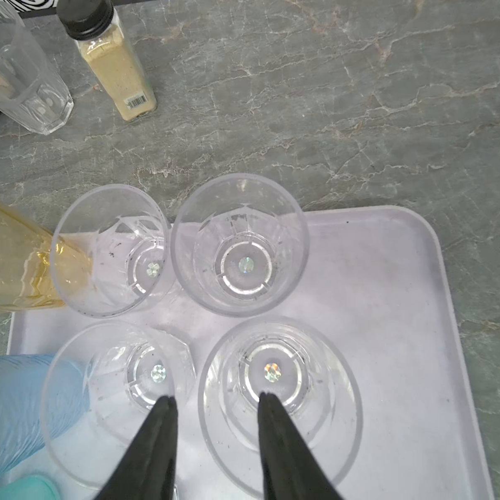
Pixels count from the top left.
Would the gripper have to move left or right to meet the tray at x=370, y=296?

right

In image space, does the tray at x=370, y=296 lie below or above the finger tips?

above

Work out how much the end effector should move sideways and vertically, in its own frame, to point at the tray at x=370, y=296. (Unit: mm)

right: 130 millimetres and down: 49 millimetres

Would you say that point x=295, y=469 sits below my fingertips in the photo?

yes

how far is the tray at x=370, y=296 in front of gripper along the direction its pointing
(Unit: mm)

126 millimetres

